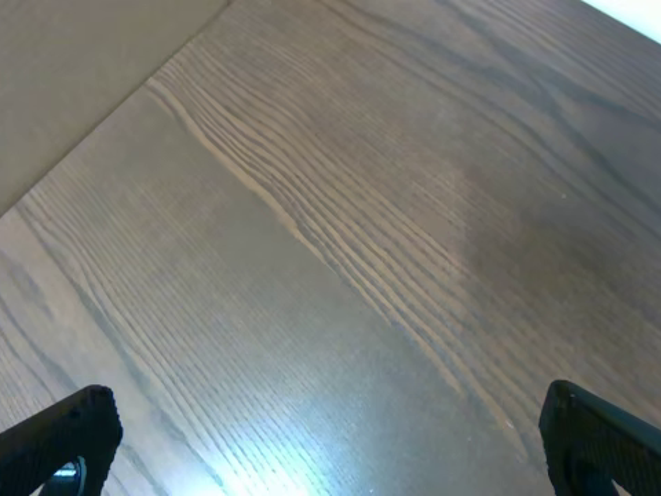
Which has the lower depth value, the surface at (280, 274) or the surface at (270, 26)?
surface at (280, 274)
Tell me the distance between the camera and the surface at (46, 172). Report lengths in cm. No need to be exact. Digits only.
48
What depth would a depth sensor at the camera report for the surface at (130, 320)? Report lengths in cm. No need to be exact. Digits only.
42
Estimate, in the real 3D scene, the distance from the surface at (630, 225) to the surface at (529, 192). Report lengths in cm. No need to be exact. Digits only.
8
